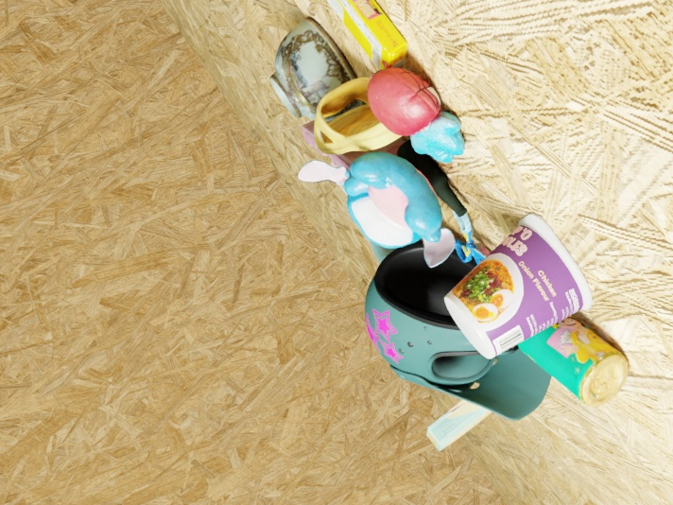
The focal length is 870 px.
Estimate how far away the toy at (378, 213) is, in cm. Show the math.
Edges: (314, 161), (435, 267)
Real span across the line of sight ≈ 20.5 cm
Span in the image = sqrt((435 - 314)^2 + (267 - 161)^2) = 161 px
Depth = focal length * real span / span in the image = 870 * 20.5 / 161 = 110.8 cm
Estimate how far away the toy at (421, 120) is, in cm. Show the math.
Edges: (372, 75), (463, 152)
Real span across the line of sight ≈ 13.2 cm
Span in the image = sqrt((463 - 372)^2 + (152 - 75)^2) = 119 px
Depth = focal length * real span / span in the image = 870 * 13.2 / 119 = 96.5 cm
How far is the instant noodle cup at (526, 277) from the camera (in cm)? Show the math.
Edges: (458, 328), (570, 254)
Real span across the line of sight ≈ 14.4 cm
Span in the image = sqrt((570 - 458)^2 + (328 - 254)^2) = 134 px
Depth = focal length * real span / span in the image = 870 * 14.4 / 134 = 93.5 cm
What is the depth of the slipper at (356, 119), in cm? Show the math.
Edges: (317, 106), (402, 139)
Real span across the line of sight ≈ 11.9 cm
Span in the image = sqrt((402 - 317)^2 + (139 - 106)^2) = 91 px
Depth = focal length * real span / span in the image = 870 * 11.9 / 91 = 113.8 cm
